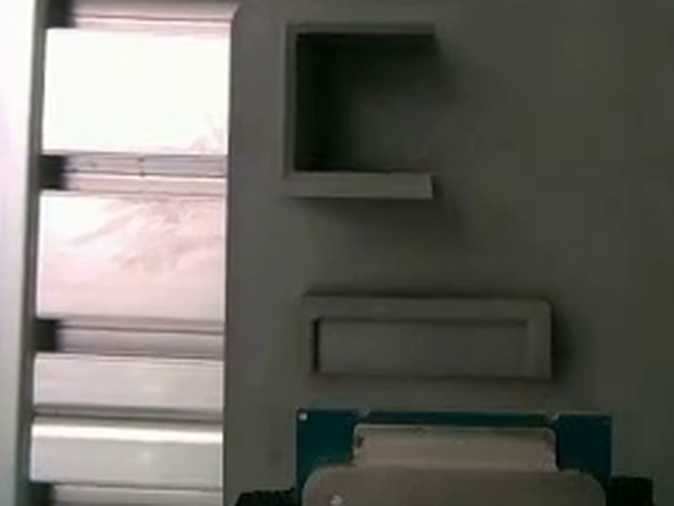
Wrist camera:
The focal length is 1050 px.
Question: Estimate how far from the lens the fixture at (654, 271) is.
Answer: Approximately 24.5 centimeters

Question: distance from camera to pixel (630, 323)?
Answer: Approximately 24.7 centimeters

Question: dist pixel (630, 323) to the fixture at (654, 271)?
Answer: Approximately 1.4 centimeters

